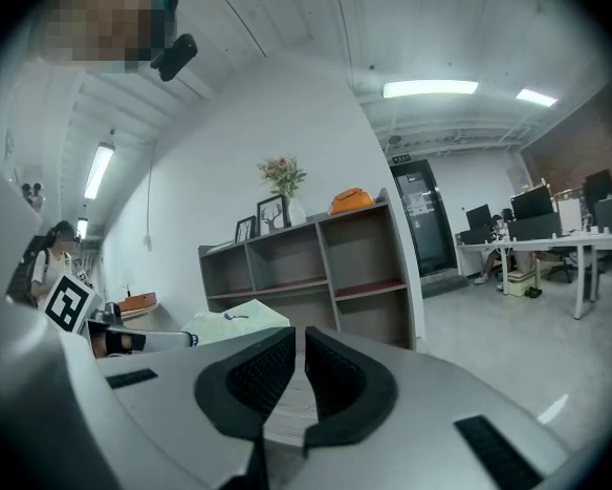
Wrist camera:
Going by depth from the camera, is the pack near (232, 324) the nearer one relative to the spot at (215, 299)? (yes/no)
Yes
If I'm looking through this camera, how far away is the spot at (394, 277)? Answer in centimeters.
It's 58.7 centimeters away.
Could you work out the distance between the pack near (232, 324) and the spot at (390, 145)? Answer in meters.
My estimate is 3.248 meters.
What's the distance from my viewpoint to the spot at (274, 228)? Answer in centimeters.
Somewhere near 70.7 centimeters.
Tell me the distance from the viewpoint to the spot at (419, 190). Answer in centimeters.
Roughly 291.5 centimeters from the viewpoint.
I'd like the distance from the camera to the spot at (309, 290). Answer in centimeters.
The depth is 69.4 centimeters.
